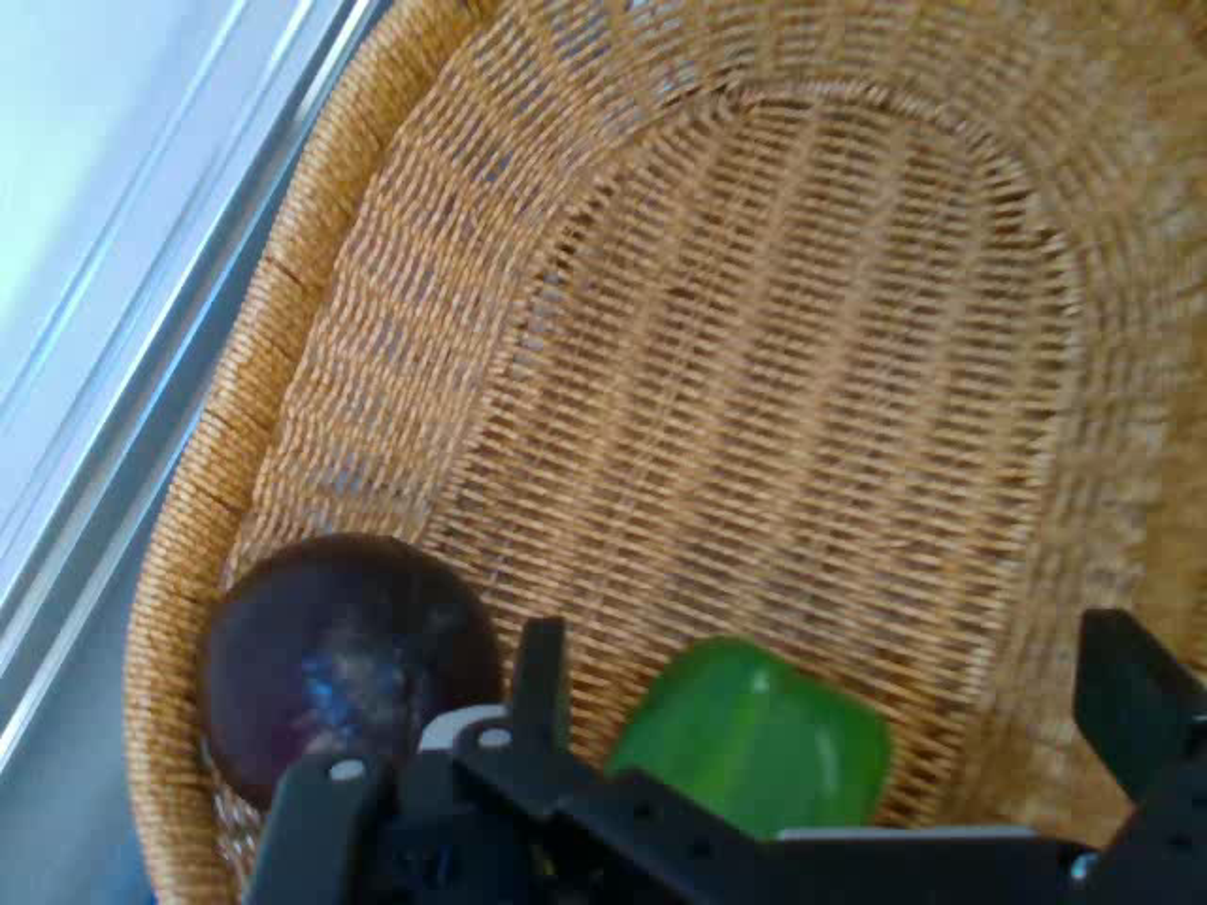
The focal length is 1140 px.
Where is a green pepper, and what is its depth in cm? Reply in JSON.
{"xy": [755, 738], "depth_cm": 26.3}
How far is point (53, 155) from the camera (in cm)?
44.6
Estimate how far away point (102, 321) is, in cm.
42.5
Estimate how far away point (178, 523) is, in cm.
31.0
